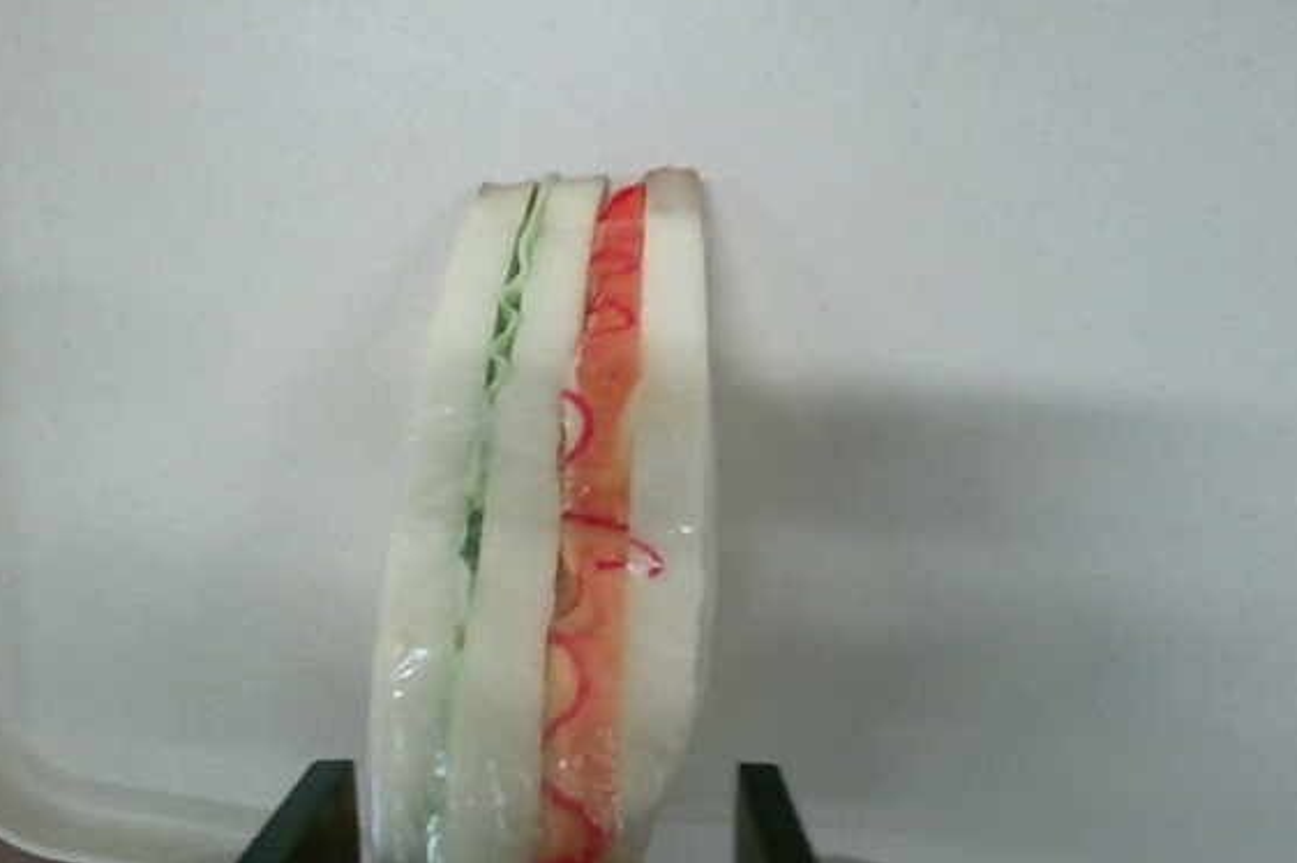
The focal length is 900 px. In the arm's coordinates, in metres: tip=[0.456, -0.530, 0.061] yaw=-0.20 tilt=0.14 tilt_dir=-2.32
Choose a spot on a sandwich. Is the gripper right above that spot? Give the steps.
Sandwich: at (543, 612)
Spot straight below the gripper: (551, 794)
Error right in the picture ≈ 0.002 m
Error up in the picture ≈ 0.044 m
Picture right, in the arm's axes = (cos(yaw), sin(yaw)) = (cos(-0.20), sin(-0.20)) = (0.980, -0.199)
Picture up, in the arm's axes = (-sin(yaw), cos(yaw)) = (0.199, 0.980)
Move = error right × picture right + error up × picture up = 0.002 × (0.980, -0.199) + 0.044 × (0.199, 0.980) = (0.011, 0.043) m
Target = tip + move = (0.456, -0.530) + (0.011, 0.043) = (0.467, -0.487) m
Distance to move = √(0.011² + 0.043²) = 0.044 m
Lined up (within 0.02 m)? 0.044 ≥ 0.02, so no
